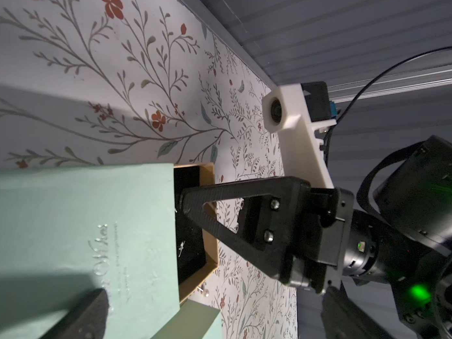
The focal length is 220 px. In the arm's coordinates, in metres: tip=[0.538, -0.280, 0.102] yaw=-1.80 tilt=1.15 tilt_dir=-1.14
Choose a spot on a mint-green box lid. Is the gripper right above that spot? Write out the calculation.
Mint-green box lid: pixel (48, 234)
Spot straight below the gripper: (142, 281)
Gap right in the picture ≈ -0.047 m
Gap up in the picture ≈ 0.028 m
Picture right, in the arm's axes = (cos(yaw), sin(yaw)) = (cos(-1.80), sin(-1.80)) = (-0.227, -0.974)
Picture up, in the arm's axes = (-sin(yaw), cos(yaw)) = (0.974, -0.227)
Move = gap right · picture right + gap up · picture up = -0.047 · (-0.227, -0.974) + 0.028 · (0.974, -0.227) = (0.038, 0.039) m
Goal = tip + move = (0.538, -0.280) + (0.038, 0.039) = (0.576, -0.241) m
Length of the move = √(0.038² + 0.039²) = 0.054 m
Lined up (within 0.02 m)? 0.054 ≥ 0.02, so no
